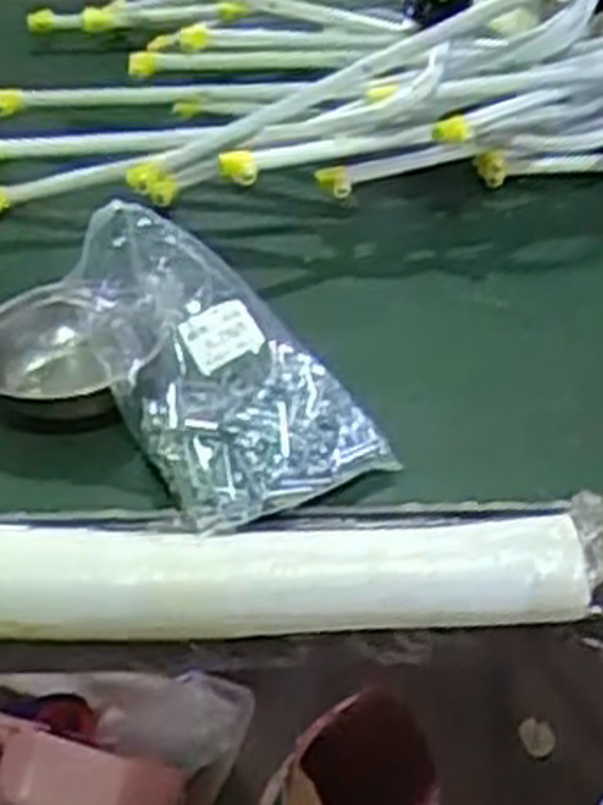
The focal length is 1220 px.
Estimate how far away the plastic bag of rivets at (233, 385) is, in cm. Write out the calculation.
Edge pixels: (110, 201), (301, 505)
Actual size ≈ 27.2 cm
Apparent size = √((301 - 110)² + (505 - 201)²) = 359 px
Distance from the camera = focal length · actual size / apparent size = 1220 · 27.2 / 359 = 92.4 cm
